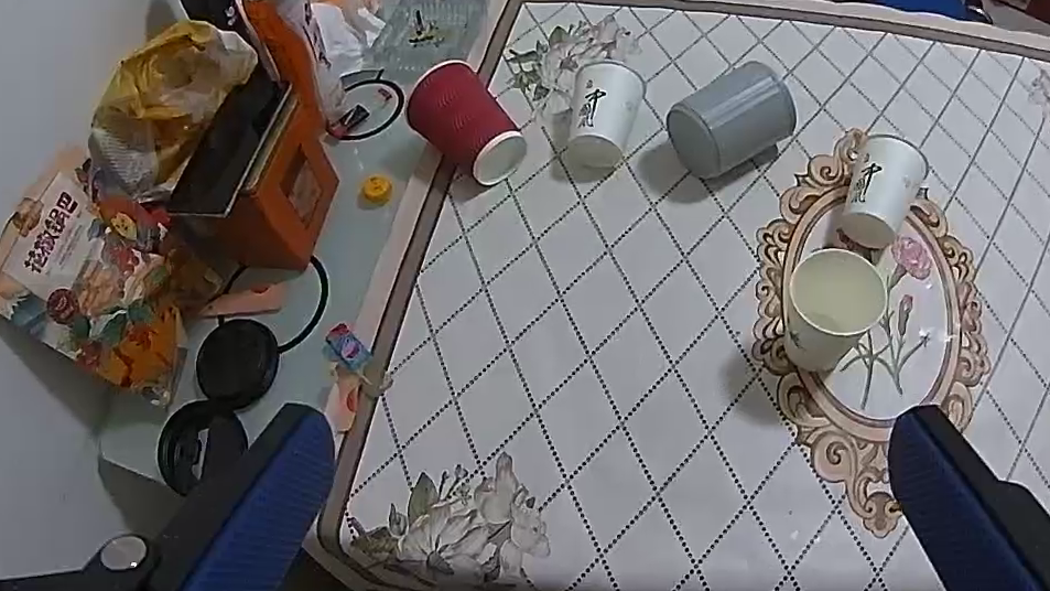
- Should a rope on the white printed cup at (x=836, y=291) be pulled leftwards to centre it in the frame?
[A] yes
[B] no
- A
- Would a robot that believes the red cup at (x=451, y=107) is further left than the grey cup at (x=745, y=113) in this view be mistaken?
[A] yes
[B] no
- B
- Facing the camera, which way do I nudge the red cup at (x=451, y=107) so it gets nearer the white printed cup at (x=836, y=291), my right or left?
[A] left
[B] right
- A
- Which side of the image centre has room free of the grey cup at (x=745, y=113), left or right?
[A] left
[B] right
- A
